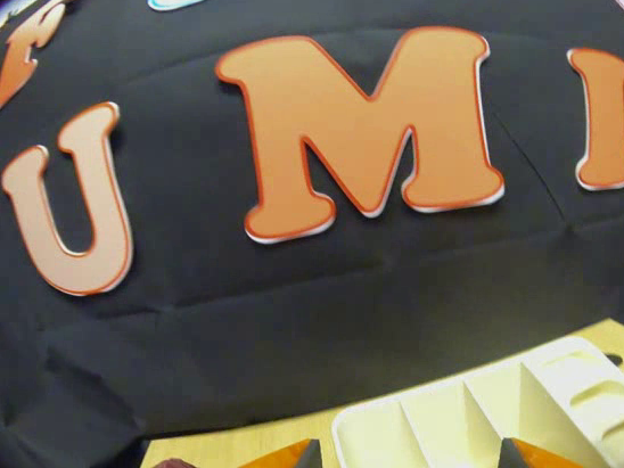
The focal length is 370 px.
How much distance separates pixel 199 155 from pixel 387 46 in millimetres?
291

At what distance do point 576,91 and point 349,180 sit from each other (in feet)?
1.32

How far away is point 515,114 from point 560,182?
14.3 cm

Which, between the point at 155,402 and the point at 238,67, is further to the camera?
the point at 155,402

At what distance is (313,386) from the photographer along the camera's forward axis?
0.60 metres

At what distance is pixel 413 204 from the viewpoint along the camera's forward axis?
47.6cm

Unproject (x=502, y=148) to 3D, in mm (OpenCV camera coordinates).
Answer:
(262, -152, 462)

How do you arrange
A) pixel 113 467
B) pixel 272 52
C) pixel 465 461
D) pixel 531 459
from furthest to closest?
pixel 113 467 > pixel 272 52 > pixel 465 461 > pixel 531 459

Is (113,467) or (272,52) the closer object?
(272,52)

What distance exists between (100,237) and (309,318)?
35.7cm

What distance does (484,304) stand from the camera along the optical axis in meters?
0.55

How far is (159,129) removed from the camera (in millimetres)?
457

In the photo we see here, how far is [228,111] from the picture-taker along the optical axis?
457 millimetres

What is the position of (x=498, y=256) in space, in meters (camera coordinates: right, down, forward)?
(0.293, 0.034, 0.523)

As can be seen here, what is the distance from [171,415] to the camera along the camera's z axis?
0.60 meters

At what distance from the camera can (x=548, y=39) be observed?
15.71 inches

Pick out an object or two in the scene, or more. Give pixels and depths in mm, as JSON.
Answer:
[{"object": "white bookshelf", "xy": [458, 454], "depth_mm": 343}]

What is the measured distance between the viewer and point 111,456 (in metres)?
0.54
